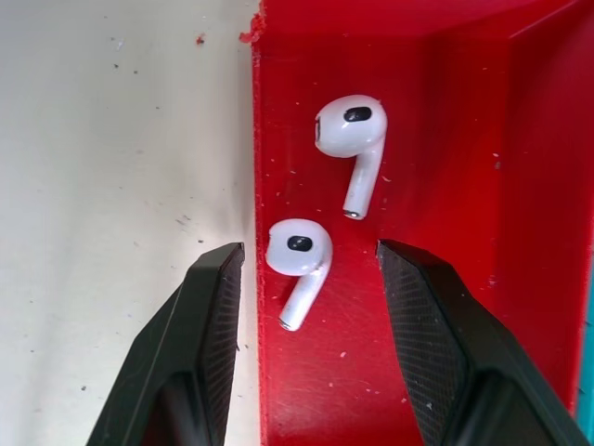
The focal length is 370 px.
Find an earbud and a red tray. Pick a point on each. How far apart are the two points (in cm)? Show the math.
Earbud: at (351, 124), depth ≈ 9.8 cm
Red tray: at (484, 84), depth ≈ 10.9 cm
Difference in the image plane ≈ 4.5 cm
Depth difference = 10.9 - 9.8 = 1.1 cm
Total distance = sqrt(difference in the image plane^2 + depth difference^2) = sqrt(4.5^2 + 1.1^2) = 4.6 cm
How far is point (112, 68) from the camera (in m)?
0.12
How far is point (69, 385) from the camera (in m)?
0.13
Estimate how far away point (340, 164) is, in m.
0.11
